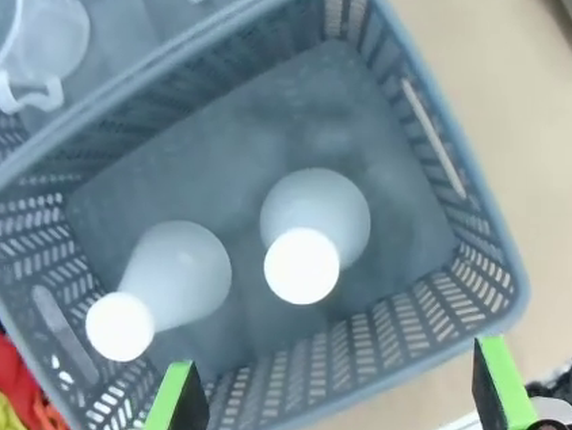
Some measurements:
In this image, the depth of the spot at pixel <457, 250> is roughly 0.372 metres.
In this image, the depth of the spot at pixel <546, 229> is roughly 0.370 metres.
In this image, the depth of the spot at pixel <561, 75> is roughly 0.351 metres.
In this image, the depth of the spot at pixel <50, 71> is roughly 0.351 metres.
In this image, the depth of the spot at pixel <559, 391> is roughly 0.498 metres.
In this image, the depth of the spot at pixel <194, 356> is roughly 0.405 metres.
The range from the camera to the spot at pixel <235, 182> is 0.384 metres.
